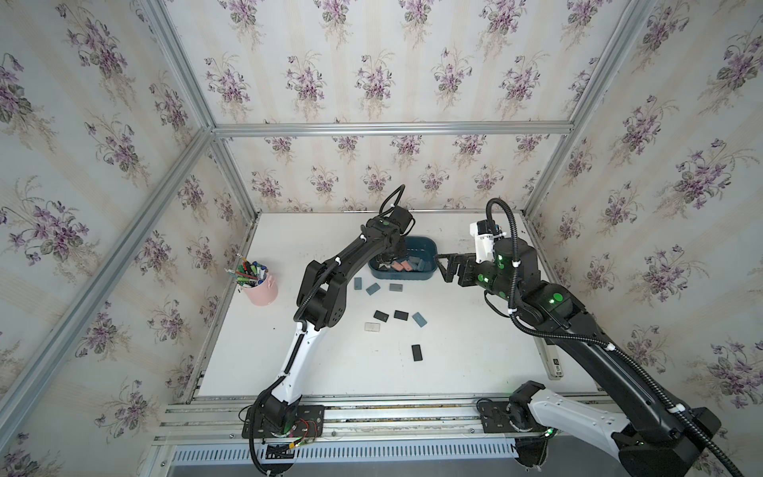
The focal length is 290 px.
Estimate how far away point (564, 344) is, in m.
0.47
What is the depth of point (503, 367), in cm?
83.6
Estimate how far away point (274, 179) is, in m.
1.13
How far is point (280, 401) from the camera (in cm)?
63.3
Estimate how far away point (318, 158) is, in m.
1.07
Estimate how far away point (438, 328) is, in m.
0.90
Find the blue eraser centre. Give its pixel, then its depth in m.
(421, 322), 0.911 m
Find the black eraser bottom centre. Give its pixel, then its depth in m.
(417, 352), 0.851 m
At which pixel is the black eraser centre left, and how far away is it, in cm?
(379, 315), 92.7 cm
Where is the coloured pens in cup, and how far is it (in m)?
(248, 274), 0.906 m
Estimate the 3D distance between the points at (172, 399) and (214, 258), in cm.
42.5
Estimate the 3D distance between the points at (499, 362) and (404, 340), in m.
0.28
